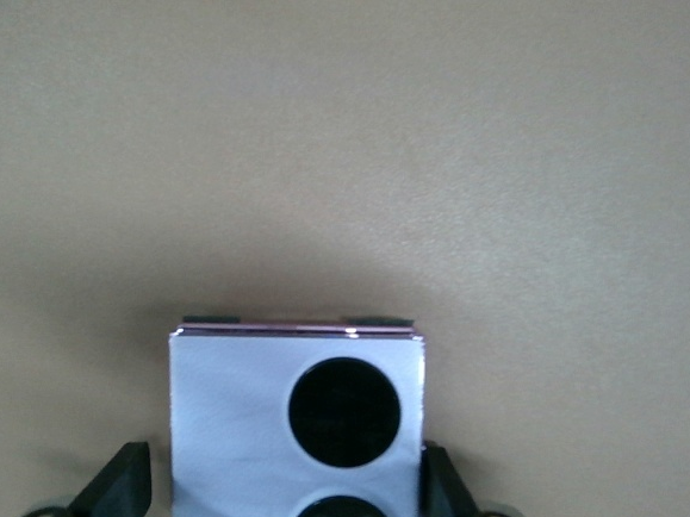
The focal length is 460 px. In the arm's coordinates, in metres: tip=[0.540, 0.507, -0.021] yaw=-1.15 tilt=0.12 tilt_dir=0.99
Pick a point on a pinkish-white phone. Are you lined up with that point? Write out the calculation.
Pinkish-white phone: at (294, 447)
Going straight down, the gripper lands at: (289, 455)
Gap right in the image ≈ 0.006 m
Gap up in the image ≈ 0.015 m
Image right, in the arm's axes = (cos(yaw), sin(yaw)) = (cos(-1.15), sin(-1.15)) = (0.408, -0.913)
Image up, in the arm's axes = (-sin(yaw), cos(yaw)) = (0.913, 0.408)
Move = gap right * image right + gap up * image up = 0.006 * (0.408, -0.913) + 0.015 * (0.913, 0.408) = (0.016, 0.001) m
Goal = tip + move = (0.540, 0.507) + (0.016, 0.001) = (0.556, 0.508) m
Length of the move = sqrt(0.016^2 + 0.001^2) = 0.016 m
Lined up (within 0.02 m)? 0.016 < 0.02, so yes
